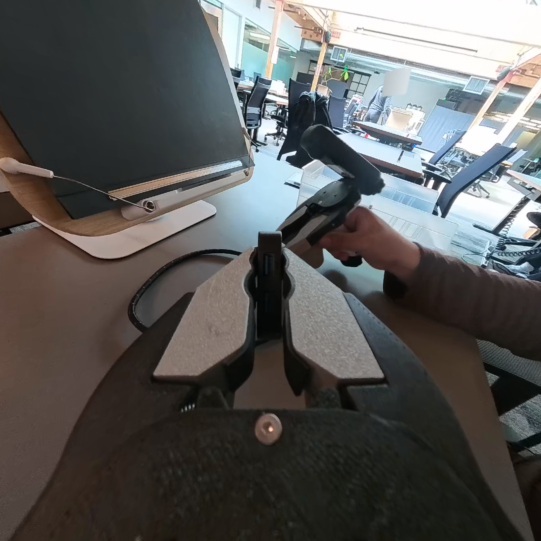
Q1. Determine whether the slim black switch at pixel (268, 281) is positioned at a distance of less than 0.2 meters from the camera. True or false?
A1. True

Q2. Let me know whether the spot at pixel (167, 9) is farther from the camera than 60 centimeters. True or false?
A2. False

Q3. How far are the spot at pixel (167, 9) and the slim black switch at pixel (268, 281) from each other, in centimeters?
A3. 36.4

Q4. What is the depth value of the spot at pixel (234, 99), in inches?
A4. 14.5

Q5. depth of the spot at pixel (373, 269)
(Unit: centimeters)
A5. 41.5

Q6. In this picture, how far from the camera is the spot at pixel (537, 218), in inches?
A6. 99.2

